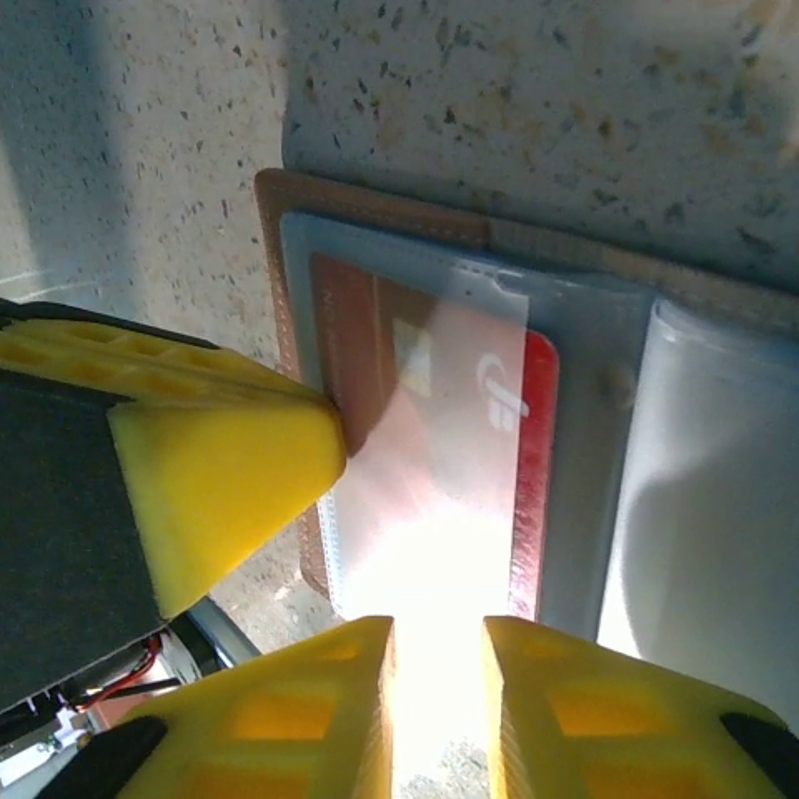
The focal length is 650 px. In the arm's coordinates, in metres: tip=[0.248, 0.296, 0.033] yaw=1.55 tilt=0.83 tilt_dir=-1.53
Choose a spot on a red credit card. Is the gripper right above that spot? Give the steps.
Red credit card: at (420, 367)
Where the gripper would land: (515, 589)
Gap right in the image ≈ -0.021 m
Gap up in the image ≈ 0.032 m
Image right, in the arm's axes = (cos(yaw), sin(yaw)) = (cos(1.55), sin(1.55)) = (0.021, 1.000)
Image up, in the arm's axes = (-sin(yaw), cos(yaw)) = (-1.000, 0.021)
Move = gap right × image right + gap up × image up = -0.021 × (0.021, 1.000) + 0.032 × (-1.000, 0.021) = (-0.032, -0.020) m
New position = tip + move = (0.248, 0.296) + (-0.032, -0.020) = (0.216, 0.276) m
Distance to move = √((-0.032)² + (-0.020)²) = 0.038 m
Lined up (within 0.02 m)? 0.038 ≥ 0.02, so no
